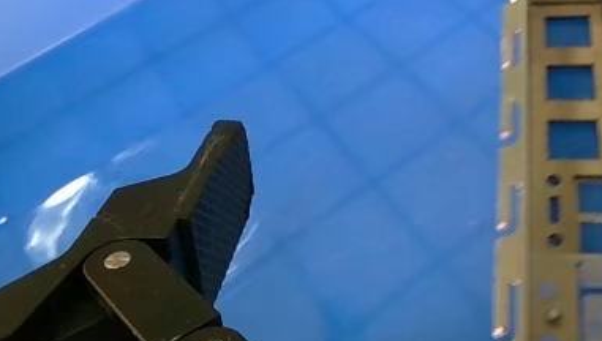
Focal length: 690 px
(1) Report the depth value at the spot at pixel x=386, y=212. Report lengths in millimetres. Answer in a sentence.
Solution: The camera sees the spot at pixel x=386, y=212 at a depth of 202 millimetres.
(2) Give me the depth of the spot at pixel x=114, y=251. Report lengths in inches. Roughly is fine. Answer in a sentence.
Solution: The camera sees the spot at pixel x=114, y=251 at a depth of 5 inches.
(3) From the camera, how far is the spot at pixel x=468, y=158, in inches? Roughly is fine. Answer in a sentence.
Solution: The distance from the camera to the spot at pixel x=468, y=158 is 8 inches.
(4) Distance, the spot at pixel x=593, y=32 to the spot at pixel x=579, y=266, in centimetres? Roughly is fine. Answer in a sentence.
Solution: From the spot at pixel x=593, y=32 to the spot at pixel x=579, y=266 it is 8 centimetres.
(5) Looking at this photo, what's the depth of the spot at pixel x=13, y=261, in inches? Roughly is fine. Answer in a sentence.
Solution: The camera sees the spot at pixel x=13, y=261 at a depth of 9 inches.
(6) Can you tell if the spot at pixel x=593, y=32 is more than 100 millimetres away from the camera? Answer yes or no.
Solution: Yes.
